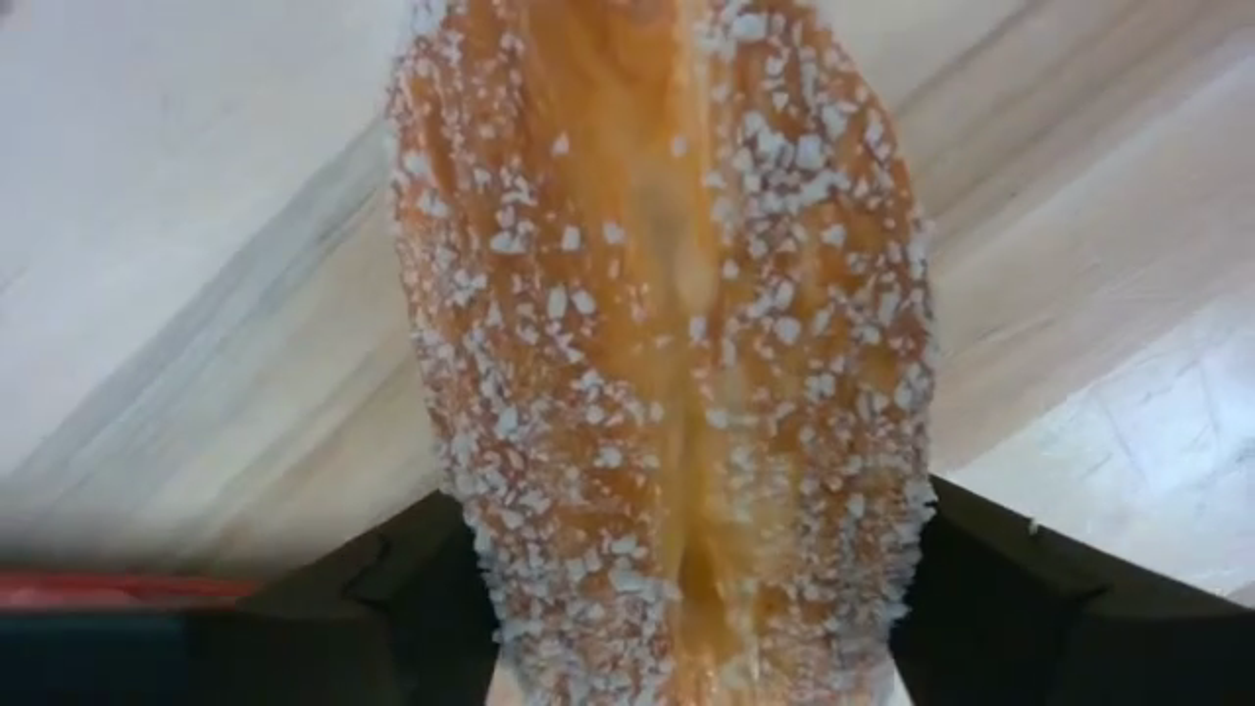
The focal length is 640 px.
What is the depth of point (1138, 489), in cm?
15.5
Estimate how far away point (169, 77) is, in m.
0.101
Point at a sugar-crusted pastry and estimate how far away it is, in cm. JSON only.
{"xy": [667, 336], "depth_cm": 6.8}
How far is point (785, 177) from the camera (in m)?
0.065
